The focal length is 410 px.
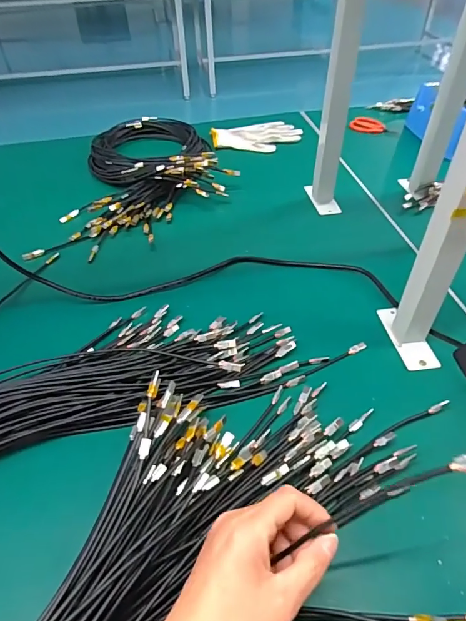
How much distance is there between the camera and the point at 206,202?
74.9 centimetres

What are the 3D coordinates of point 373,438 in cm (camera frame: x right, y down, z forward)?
(13.9, 12.6, 40.6)

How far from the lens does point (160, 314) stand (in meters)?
0.540

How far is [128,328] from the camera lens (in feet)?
1.752

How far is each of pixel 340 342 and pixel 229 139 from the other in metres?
0.616

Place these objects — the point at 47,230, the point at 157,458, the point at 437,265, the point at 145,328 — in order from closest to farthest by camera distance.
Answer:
the point at 157,458, the point at 437,265, the point at 145,328, the point at 47,230

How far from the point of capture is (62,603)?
275mm

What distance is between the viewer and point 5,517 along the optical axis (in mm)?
423

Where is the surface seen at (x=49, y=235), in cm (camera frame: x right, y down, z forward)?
(-46.1, -18.8, 103.8)

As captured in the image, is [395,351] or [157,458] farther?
[395,351]

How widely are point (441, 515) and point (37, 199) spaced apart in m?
1.020

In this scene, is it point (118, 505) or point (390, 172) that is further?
point (390, 172)

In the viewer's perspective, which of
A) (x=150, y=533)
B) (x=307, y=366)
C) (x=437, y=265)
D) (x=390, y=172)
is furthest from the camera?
(x=390, y=172)

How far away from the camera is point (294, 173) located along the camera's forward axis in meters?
0.809

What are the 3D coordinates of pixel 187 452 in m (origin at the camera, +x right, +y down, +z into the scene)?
(-0.041, 0.128, 0.373)

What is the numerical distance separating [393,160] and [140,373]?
0.724m

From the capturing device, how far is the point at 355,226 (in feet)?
2.287

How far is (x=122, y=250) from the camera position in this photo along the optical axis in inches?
26.54

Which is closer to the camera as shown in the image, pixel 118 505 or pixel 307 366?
pixel 118 505

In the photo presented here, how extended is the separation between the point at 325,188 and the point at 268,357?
0.371 metres

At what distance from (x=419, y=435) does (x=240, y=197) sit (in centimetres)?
52.4

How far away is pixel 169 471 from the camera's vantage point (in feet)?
1.169

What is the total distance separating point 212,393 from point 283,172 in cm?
53.4
